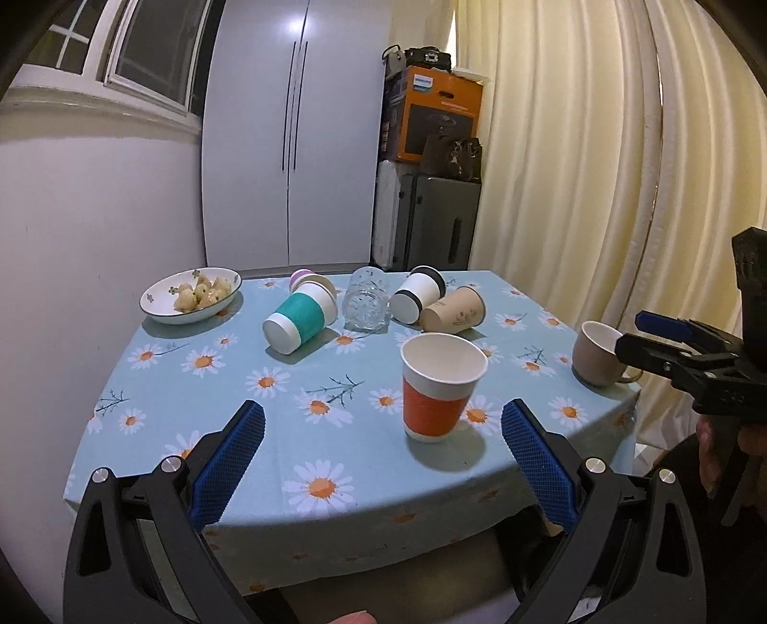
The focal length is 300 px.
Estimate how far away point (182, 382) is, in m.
0.300
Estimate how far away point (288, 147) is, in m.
1.330
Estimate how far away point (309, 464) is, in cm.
24.0
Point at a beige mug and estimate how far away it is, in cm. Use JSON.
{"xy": [595, 363], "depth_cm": 33.8}
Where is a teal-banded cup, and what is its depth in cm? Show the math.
Pixel: (310, 308)
Opposite edges: (267, 341), (331, 292)
Apparent size = √((331 - 267)² + (341 - 292)²) = 81 px
Actual size ≈ 11.0 cm
Depth = focal length × actual size / apparent size = 300 × 11.0 / 81 = 40.7 cm
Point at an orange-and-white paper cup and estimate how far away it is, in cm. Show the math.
Pixel: (443, 367)
Opposite edges: (443, 333), (447, 435)
Apparent size = √((447 - 443)² + (435 - 333)²) = 102 px
Actual size ≈ 9.9 cm
Depth = focal length × actual size / apparent size = 300 × 9.9 / 102 = 29.1 cm
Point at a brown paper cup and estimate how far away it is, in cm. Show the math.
Pixel: (461, 310)
Opposite edges: (443, 298), (462, 330)
Apparent size = √((462 - 443)² + (330 - 298)²) = 37 px
Actual size ≈ 5.5 cm
Depth = focal length × actual size / apparent size = 300 × 5.5 / 37 = 44.6 cm
